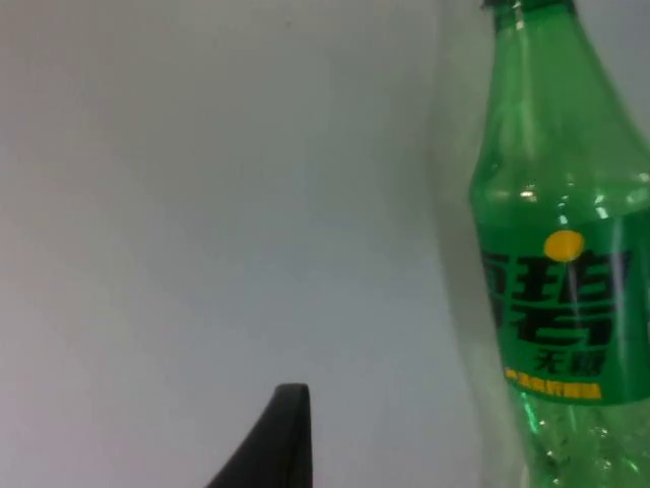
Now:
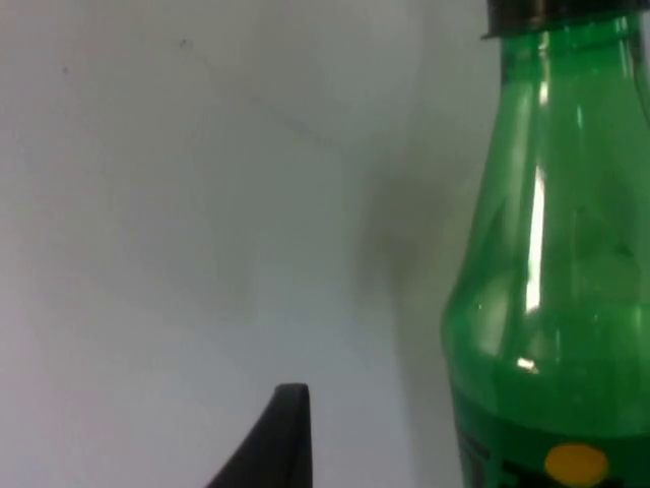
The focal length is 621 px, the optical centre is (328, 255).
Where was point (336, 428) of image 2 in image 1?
[395, 283]
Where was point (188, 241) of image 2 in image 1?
[295, 147]
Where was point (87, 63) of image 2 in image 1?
[233, 26]
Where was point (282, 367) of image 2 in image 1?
[358, 238]
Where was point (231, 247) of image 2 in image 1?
[323, 151]
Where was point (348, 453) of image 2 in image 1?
[404, 303]
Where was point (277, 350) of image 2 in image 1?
[354, 225]
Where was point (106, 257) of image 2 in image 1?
[241, 159]
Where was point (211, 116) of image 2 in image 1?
[311, 60]
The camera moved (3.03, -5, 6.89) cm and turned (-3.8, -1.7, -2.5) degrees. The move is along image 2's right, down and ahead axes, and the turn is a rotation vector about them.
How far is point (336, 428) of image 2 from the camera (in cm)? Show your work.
In image 1: (395, 283)
Lens distortion: small
Without the rotation = (395, 283) rotated by (3.8, 1.7, 2.5) degrees = (413, 245)
Parallax in y = 245 − 428 = -183 px
Pixels from centre = 245 − 255 = -10 px
Depth = (focal length × move down − pixels from centre × move ahead) / parallax = (621 × (-5) − (-10) × 6.89) / (-183) = (-3105 − (-68.9)) / (-183) = -3036.1 / (-183) = 16.6 cm
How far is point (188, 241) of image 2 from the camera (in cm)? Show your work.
In image 1: (295, 147)
Lens distortion: small
Without the rotation = (295, 147) rotated by (3.8, 1.7, 2.5) degrees = (319, 103)
Parallax in y = 103 − 241 = -138 px
Pixels from centre = 103 − 255 = -152 px
Depth = (focal length × move down − pixels from centre × move ahead) / parallax = (621 × (-5) − (-152) × 6.89) / (-138) = (-3105 − (-1047.28)) / (-138) = -2057.72 / (-138) = 14.9 cm
